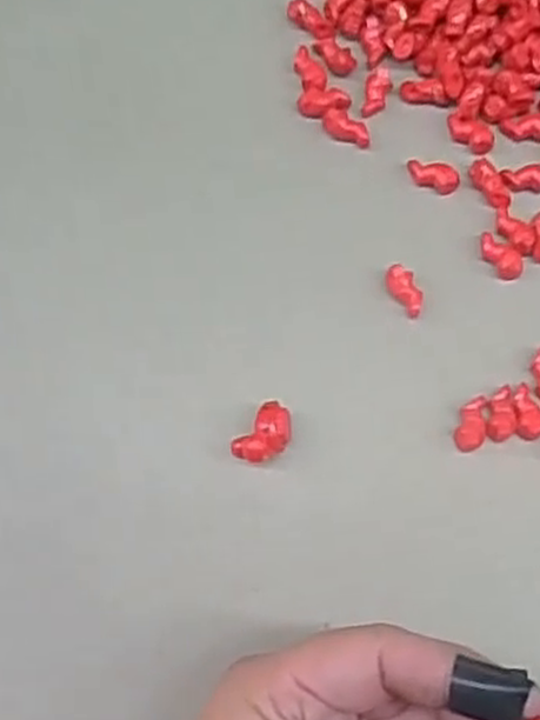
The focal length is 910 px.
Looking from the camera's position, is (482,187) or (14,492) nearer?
(14,492)

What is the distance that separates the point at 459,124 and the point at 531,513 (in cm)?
13.9

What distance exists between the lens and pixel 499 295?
12.31 inches

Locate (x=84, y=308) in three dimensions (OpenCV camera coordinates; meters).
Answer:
(-0.064, -0.017, 0.316)

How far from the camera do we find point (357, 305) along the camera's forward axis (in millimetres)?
312

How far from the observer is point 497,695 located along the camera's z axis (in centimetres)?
21.2

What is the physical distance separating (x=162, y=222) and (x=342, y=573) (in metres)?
0.138

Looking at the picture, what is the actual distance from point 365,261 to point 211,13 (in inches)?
4.57

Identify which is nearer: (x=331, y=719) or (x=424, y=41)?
(x=331, y=719)

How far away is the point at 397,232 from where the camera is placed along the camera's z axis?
0.320m

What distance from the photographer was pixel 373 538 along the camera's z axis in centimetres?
28.4

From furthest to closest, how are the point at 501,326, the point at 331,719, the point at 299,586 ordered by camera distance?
the point at 501,326 > the point at 299,586 > the point at 331,719

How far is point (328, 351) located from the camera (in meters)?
0.307

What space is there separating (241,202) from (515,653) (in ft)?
0.582

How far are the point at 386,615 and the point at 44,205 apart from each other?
185 mm

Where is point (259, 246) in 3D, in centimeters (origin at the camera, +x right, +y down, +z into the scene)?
(-0.4, -3.9, 32.0)

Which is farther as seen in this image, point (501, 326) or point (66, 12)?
point (66, 12)

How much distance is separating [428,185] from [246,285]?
2.88 inches

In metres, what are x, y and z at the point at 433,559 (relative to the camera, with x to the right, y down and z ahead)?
(0.052, 0.063, 0.282)

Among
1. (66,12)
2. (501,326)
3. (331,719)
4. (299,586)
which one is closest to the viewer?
(331,719)

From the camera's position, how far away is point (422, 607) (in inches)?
10.90

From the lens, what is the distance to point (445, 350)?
0.305 m

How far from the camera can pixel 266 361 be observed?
1.000ft
